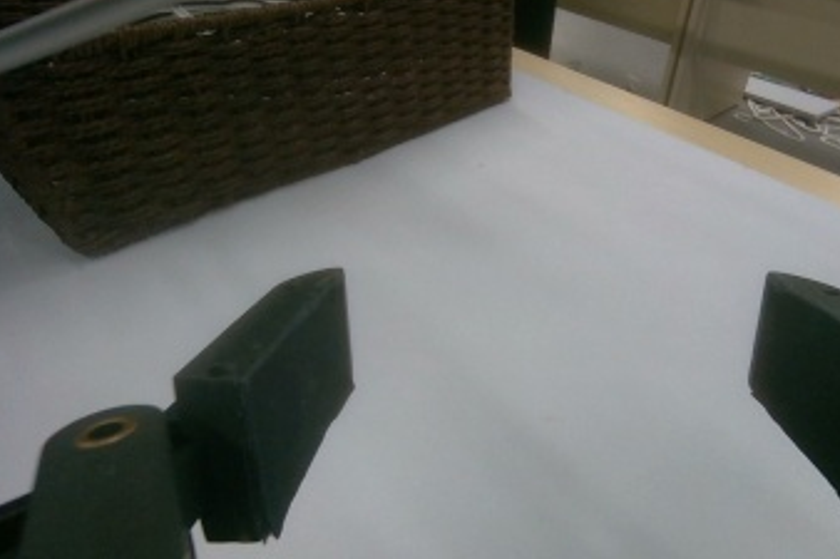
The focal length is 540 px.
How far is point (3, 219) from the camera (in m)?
0.35
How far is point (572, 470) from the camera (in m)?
0.23
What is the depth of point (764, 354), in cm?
10.1
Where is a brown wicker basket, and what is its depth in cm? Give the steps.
Position in the image: (190, 113)
Endpoints: (230, 14), (295, 178)
Size in the image = sqrt((295 - 230)^2 + (178 - 14)^2) = 176 px
Real size ≈ 11.3 cm
Depth = focal length * real size / size in the image = 540 * 11.3 / 176 = 34.7 cm
